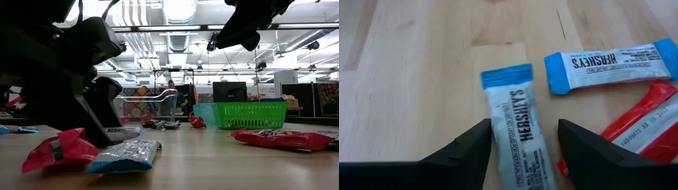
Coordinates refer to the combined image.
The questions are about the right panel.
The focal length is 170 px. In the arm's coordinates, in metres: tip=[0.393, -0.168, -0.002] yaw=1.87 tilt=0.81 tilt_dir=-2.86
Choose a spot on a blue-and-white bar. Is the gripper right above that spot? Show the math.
Blue-and-white bar: at (519, 126)
Spot straight below the gripper: (525, 126)
Error right in the image ≈ -0.005 m
Error up in the image ≈ -0.004 m
Image right, in the arm's axes = (cos(yaw), sin(yaw)) = (cos(1.87), sin(1.87)) = (-0.295, 0.956)
Image up, in the arm's axes = (-sin(yaw), cos(yaw)) = (-0.956, -0.295)
Move = error right × image right + error up × image up = -0.005 × (-0.295, 0.956) + (-0.004) × (-0.956, -0.295) = (0.005, -0.004) m
New position = tip + move = (0.393, -0.168) + (0.005, -0.004) = (0.398, -0.172) m
Distance to move = √(0.005² + (-0.004)²) = 0.006 m
Lined up (within 0.02 m)? 0.006 < 0.02, so yes
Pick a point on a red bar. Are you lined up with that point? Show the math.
Red bar: at (643, 124)
Spot straight below the gripper: (525, 126)
Error right in the image ≈ 0.064 m
Error up in the image ≈ -0.003 m
Image right, in the arm's axes = (cos(yaw), sin(yaw)) = (cos(1.87), sin(1.87)) = (-0.295, 0.956)
Image up, in the arm's axes = (-sin(yaw), cos(yaw)) = (-0.956, -0.295)
Move = error right × image right + error up × image up = 0.064 × (-0.295, 0.956) + (-0.003) × (-0.956, -0.295) = (-0.016, 0.062) m
New position = tip + move = (0.393, -0.168) + (-0.016, 0.062) = (0.377, -0.106) m
Distance to move = √((-0.016)² + 0.062²) = 0.064 m
Lined up (within 0.02 m)? 0.064 ≥ 0.02, so no
